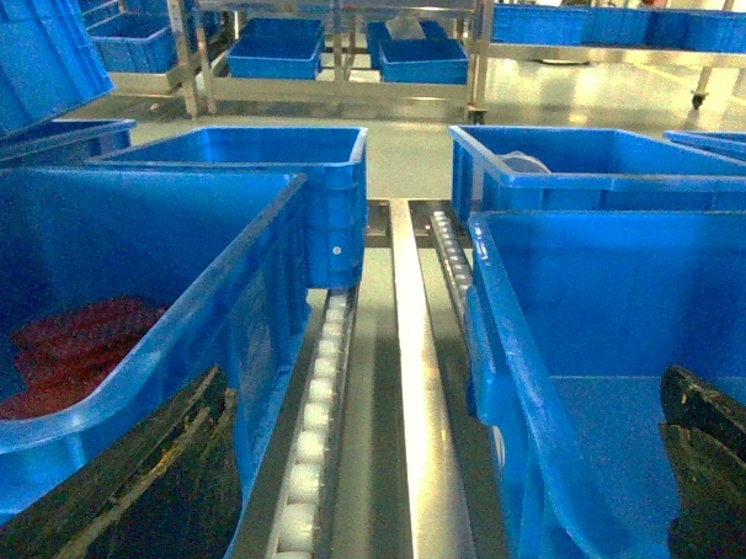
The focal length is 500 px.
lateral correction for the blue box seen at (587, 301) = Right
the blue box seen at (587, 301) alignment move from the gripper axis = 153 mm right, 170 mm down
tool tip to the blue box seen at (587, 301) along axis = 286 mm
